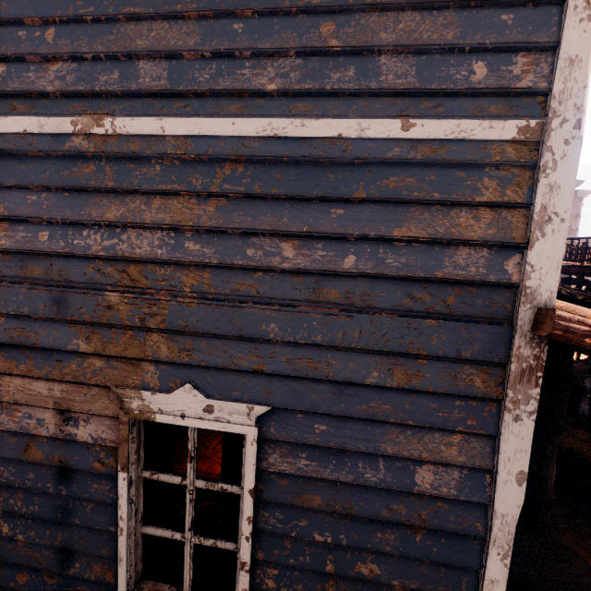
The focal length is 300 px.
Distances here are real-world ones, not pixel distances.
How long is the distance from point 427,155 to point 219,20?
1414 millimetres

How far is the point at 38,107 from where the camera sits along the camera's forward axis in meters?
1.88

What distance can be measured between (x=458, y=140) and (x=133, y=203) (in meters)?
1.93

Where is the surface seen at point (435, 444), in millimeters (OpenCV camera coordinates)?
(832, 887, 1758)

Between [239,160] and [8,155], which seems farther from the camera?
[8,155]

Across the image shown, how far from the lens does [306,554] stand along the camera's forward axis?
1932mm

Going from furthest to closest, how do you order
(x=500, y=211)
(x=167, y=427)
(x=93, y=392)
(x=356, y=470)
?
(x=167, y=427) > (x=93, y=392) > (x=356, y=470) > (x=500, y=211)

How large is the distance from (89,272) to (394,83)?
2.17m

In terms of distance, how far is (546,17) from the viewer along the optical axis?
1.48 m

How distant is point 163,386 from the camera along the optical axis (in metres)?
1.94

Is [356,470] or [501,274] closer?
[501,274]

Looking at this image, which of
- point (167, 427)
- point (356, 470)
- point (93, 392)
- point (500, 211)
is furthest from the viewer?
point (167, 427)

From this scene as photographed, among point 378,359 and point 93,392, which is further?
point 93,392

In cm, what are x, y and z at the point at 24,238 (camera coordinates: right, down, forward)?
(-182, -38, 198)

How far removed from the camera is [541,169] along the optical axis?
1.53 meters

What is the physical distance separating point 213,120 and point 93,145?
2.61 feet

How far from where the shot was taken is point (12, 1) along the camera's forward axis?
6.03 feet

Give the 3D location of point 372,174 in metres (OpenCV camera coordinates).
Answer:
(0.43, -0.68, 1.67)

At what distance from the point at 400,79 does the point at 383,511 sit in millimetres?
2509

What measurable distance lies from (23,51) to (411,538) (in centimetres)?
389

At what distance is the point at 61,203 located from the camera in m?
1.92

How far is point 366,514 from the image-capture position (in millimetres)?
1845

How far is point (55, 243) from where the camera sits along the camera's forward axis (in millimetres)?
1950
